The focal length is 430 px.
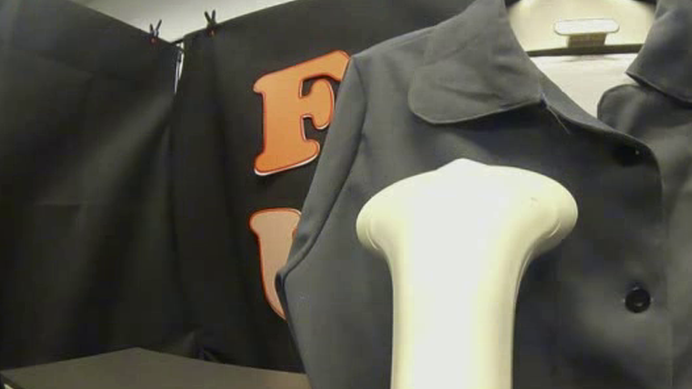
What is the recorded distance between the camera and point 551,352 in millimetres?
195

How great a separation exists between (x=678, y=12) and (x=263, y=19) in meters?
1.201

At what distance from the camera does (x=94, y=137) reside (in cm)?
95.4

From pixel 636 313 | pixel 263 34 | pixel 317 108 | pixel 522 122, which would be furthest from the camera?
pixel 263 34

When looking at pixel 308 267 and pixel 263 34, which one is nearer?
pixel 308 267

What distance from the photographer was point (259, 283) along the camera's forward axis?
1017 mm

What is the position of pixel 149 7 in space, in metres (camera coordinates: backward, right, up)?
(-2.059, -1.186, 1.237)

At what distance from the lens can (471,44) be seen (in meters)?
0.277

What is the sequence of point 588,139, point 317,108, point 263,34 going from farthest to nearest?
point 263,34
point 317,108
point 588,139

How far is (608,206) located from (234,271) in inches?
38.04

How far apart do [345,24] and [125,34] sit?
0.653 metres

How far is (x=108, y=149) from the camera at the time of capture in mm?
992

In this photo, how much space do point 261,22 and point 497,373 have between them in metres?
1.319

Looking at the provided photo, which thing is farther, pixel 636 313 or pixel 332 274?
pixel 332 274

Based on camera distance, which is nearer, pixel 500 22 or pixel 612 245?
pixel 612 245

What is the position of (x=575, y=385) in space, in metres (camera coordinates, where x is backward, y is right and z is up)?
(-0.183, 0.118, -0.116)

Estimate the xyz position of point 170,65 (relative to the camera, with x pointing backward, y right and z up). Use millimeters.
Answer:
(-1229, -570, 472)

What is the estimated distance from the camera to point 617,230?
19.8 centimetres

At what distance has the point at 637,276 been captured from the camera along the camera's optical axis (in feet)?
0.610

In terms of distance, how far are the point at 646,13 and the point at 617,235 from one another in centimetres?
21.7

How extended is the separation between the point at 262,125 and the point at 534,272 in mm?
965

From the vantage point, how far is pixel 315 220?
27.6 cm

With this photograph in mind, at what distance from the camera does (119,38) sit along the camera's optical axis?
3.446ft
